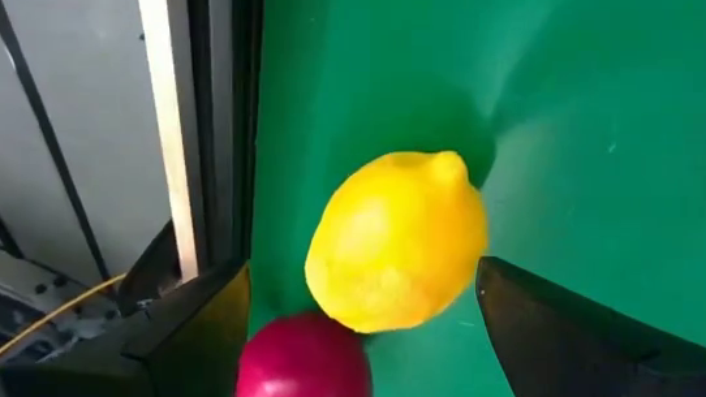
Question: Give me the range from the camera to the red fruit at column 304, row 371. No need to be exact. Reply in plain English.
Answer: It's about 7 inches away.

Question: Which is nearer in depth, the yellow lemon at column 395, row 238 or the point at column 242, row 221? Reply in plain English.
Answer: The yellow lemon at column 395, row 238 is in front.

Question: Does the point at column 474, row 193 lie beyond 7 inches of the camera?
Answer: No.

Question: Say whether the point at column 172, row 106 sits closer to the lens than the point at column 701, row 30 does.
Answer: No.

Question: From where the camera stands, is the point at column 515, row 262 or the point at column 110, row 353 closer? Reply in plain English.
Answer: Pretty sure it's the point at column 110, row 353.

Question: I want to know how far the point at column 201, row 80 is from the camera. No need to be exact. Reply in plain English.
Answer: That's 5 inches.

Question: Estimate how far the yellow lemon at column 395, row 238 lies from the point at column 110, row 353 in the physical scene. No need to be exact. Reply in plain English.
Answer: Around 3 inches, point to point.

